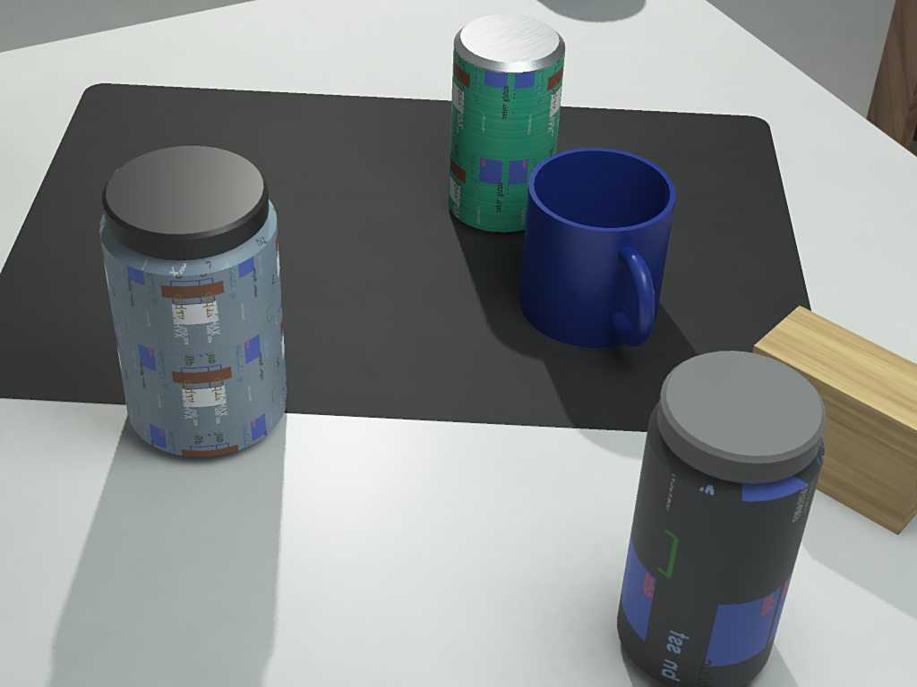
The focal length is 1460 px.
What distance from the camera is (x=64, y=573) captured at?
0.70m

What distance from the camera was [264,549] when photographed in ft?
2.34

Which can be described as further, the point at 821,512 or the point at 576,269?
the point at 576,269

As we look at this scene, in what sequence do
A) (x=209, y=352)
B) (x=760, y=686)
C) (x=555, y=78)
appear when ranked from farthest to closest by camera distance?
(x=555, y=78), (x=209, y=352), (x=760, y=686)

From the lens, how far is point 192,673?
0.66 metres

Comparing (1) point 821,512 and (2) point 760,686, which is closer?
(2) point 760,686

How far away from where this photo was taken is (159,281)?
0.68m

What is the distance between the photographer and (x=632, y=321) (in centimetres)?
83.2

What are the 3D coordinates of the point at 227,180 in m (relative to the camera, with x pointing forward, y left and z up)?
(0.701, 0.111, 0.078)

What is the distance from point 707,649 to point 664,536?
0.06 meters

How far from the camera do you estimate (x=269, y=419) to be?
0.76 metres

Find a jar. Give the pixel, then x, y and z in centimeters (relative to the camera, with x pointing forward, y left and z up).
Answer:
[195,299], at (68.5, 12.3, 2.1)

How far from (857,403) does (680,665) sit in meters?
0.16

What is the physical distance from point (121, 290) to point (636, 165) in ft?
1.02

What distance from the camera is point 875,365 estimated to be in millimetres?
729

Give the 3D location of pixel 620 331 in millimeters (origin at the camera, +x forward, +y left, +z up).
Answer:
(813, -90, 7)

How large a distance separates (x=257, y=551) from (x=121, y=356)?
121 millimetres

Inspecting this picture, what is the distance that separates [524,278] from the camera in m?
0.84
